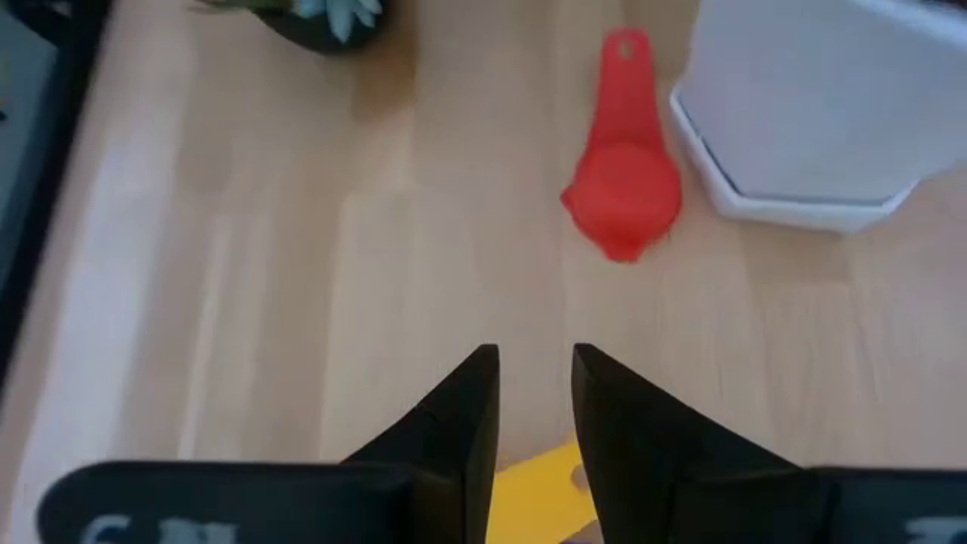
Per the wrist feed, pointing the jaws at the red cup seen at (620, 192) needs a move up.
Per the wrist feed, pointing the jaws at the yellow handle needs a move down.
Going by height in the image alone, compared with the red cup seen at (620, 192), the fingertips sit lower.
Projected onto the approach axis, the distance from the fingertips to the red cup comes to 0.15 m.
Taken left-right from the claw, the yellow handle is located 0.01 m to the right.
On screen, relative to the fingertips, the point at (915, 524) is lower.
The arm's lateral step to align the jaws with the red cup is 0.06 m to the right.
